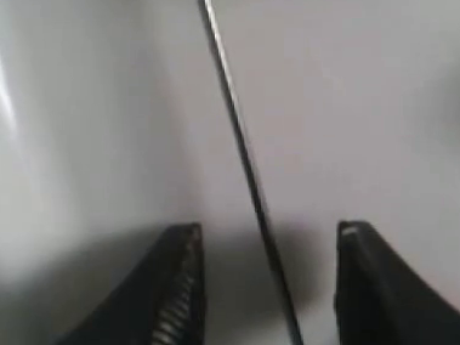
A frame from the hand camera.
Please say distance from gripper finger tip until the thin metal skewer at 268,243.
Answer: 0.2 inches
